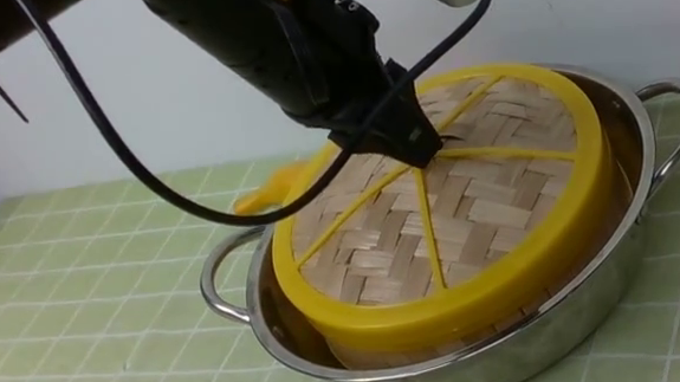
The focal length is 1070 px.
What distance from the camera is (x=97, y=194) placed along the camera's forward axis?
108.8 centimetres

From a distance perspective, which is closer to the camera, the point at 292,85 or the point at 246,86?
the point at 292,85

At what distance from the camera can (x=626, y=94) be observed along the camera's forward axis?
0.67m

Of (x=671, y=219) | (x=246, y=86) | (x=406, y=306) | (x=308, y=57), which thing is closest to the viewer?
(x=308, y=57)

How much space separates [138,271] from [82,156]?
17.8cm

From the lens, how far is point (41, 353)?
3.045 ft

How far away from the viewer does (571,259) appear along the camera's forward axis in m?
0.59

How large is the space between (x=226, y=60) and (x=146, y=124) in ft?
1.55

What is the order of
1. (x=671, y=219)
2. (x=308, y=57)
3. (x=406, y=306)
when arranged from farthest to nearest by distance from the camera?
(x=671, y=219)
(x=406, y=306)
(x=308, y=57)

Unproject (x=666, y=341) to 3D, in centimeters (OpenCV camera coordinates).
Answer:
(18.8, 8.7, 60.0)

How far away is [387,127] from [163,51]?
0.37 meters

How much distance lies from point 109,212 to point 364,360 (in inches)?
18.85

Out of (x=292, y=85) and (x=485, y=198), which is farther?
(x=485, y=198)

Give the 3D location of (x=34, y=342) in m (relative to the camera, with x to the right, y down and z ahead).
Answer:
(-0.248, 0.126, 0.944)

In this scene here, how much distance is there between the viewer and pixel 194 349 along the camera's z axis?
2.724 ft

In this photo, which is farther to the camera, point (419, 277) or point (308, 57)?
point (419, 277)

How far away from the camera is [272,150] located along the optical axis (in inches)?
38.18

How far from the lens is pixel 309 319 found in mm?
693

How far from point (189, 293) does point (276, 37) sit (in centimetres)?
39.3

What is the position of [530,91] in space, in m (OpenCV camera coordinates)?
(0.121, -0.065, 0.683)

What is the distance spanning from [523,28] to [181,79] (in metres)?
0.31

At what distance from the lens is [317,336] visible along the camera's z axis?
68.1 cm

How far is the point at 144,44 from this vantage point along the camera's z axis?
0.93m
